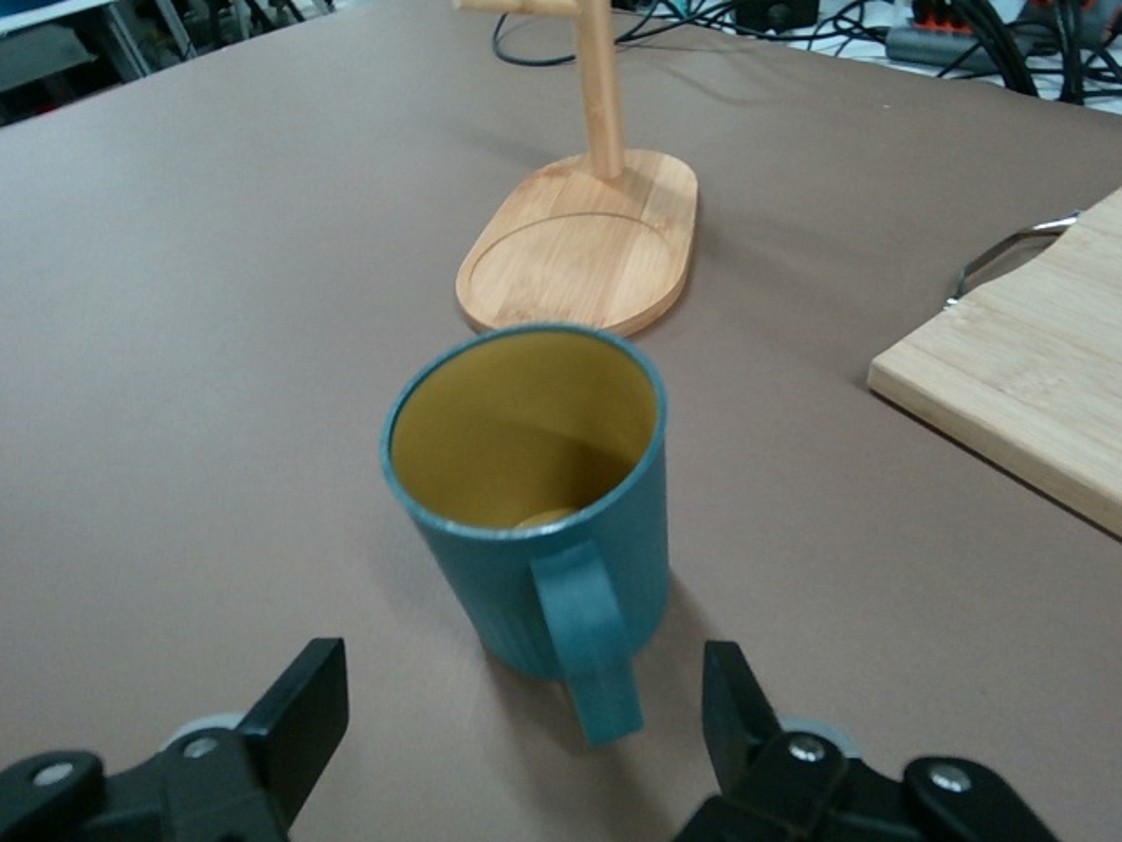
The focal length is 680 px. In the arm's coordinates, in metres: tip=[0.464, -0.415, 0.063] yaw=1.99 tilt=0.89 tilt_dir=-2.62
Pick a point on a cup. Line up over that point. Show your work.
Cup: pixel (528, 509)
Going straight down, the gripper lands at: (568, 784)
Gap right in the image ≈ -0.012 m
Gap up in the image ≈ 0.101 m
Image right, in the arm's axes = (cos(yaw), sin(yaw)) = (cos(1.99), sin(1.99)) = (-0.407, 0.913)
Image up, in the arm's axes = (-sin(yaw), cos(yaw)) = (-0.913, -0.407)
Move = gap right × image right + gap up × image up = -0.012 × (-0.407, 0.913) + 0.101 × (-0.913, -0.407) = (-0.087, -0.052) m
New position = tip + move = (0.464, -0.415) + (-0.087, -0.052) = (0.377, -0.467) m
Length of the move = √((-0.087)² + (-0.052)²) = 0.101 m
Already lined up (within 0.02 m)? 0.101 ≥ 0.02, so no
